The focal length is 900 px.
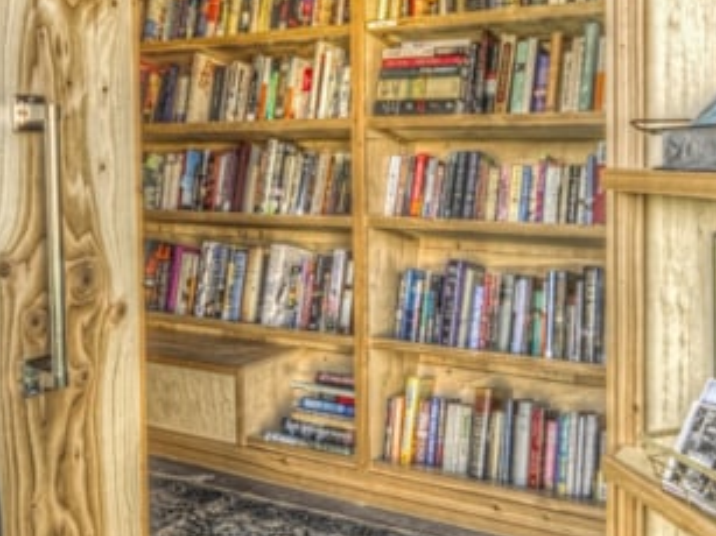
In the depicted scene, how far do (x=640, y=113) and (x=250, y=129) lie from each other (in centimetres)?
224

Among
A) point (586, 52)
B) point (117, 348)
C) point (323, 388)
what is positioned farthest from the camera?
point (323, 388)

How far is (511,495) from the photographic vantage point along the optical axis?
9.29 ft

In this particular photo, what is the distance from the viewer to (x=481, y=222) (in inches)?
117

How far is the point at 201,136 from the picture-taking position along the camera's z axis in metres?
3.70

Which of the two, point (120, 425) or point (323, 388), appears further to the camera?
point (323, 388)

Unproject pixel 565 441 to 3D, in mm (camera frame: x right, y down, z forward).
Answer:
(655, 557, 2843)

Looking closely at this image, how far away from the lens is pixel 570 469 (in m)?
2.82

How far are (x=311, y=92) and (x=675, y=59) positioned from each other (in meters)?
2.11

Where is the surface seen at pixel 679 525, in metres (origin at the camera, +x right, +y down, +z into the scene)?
(0.43, 0.35, 1.19)

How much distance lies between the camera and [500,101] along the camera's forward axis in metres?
3.00

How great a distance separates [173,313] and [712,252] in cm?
264

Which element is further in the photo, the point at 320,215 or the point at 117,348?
the point at 320,215

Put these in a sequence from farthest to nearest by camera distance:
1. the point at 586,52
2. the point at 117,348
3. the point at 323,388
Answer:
the point at 323,388
the point at 586,52
the point at 117,348

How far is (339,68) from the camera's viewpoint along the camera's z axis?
3330mm

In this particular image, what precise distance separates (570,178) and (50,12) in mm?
1763

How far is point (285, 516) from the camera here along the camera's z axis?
9.78ft

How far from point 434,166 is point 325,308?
2.13 feet

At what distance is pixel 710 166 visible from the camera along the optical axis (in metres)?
1.19

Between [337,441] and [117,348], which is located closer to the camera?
[117,348]

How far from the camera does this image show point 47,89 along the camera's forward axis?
1.62 meters

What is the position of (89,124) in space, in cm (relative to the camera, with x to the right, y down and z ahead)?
(-51, -27, 172)

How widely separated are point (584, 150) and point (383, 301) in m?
0.83
